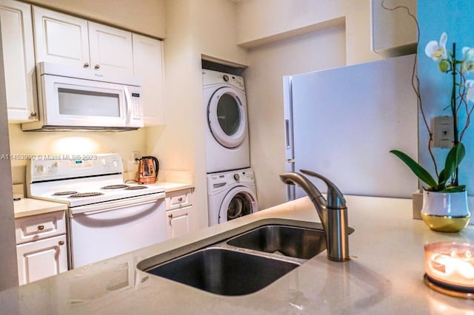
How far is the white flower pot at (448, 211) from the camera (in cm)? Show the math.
Edge pixels: (421, 213), (470, 213)
Real size ≈ 16.7 cm
Size in pixels = 470 − 421 = 49 px
Focal length ≈ 320 px
Depth = focal length × real size / size in pixels = 320 × 16.7 / 49 = 109.1 cm
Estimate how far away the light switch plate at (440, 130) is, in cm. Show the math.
Edge pixels: (442, 115), (442, 148)
Real size ≈ 13.4 cm
Size in pixels = 148 − 115 = 33 px
Depth = focal length × real size / size in pixels = 320 × 13.4 / 33 = 129.9 cm
